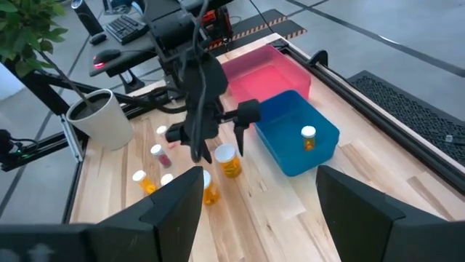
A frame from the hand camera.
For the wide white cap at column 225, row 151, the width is 4 cm.
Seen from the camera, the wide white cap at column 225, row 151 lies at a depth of 49 cm.
